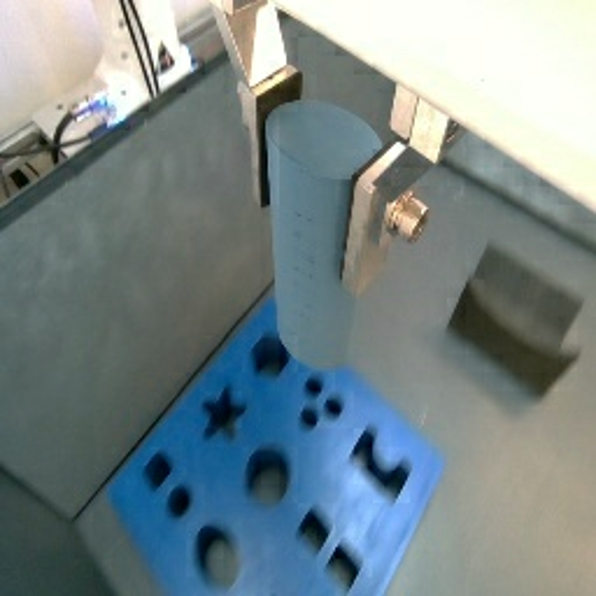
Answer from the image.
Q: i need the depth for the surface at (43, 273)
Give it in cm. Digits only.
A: 35.4
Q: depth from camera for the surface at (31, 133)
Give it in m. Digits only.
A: 0.705
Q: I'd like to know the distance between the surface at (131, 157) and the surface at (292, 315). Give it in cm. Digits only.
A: 31.4
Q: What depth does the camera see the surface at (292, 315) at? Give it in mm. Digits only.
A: 170
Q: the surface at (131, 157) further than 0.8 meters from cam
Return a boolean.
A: false
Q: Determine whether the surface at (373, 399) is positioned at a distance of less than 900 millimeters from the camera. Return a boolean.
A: true
